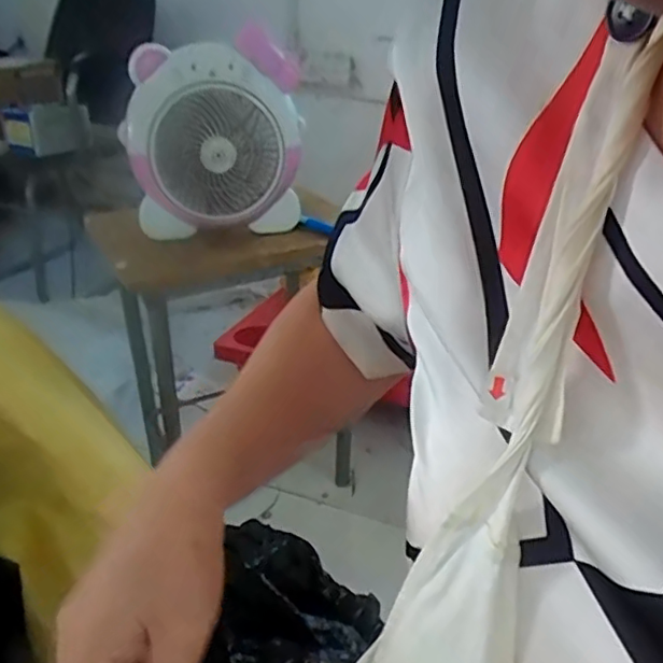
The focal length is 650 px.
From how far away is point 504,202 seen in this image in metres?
0.220

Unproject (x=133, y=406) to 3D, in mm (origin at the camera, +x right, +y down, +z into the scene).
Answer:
(-451, 171, 1488)

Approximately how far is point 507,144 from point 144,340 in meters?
1.026

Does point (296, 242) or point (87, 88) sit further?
point (87, 88)

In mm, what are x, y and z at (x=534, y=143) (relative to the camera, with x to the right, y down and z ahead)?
(65, -60, 208)

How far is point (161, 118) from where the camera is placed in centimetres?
93.2

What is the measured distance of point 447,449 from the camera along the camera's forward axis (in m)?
0.247

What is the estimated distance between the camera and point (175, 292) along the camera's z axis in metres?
0.930

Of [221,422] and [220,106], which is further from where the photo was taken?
[220,106]

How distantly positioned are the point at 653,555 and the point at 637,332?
6.4 centimetres

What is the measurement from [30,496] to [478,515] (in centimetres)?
83.8

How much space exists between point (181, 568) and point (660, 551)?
207 millimetres

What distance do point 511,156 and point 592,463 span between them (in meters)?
0.100

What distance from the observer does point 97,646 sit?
0.938 ft

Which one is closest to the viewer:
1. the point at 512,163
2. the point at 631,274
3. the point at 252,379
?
the point at 631,274

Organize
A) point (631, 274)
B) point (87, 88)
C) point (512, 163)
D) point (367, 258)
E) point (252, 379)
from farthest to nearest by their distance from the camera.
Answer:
point (87, 88), point (252, 379), point (367, 258), point (512, 163), point (631, 274)

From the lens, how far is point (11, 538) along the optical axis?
0.934m

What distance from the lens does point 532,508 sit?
0.217 meters

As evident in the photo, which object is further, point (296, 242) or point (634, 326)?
point (296, 242)

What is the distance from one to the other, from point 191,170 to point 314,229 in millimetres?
208

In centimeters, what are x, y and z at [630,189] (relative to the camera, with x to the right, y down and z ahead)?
(8.3, -3.9, 18.1)

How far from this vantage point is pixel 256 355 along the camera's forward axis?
415mm

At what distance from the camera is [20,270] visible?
2553 millimetres
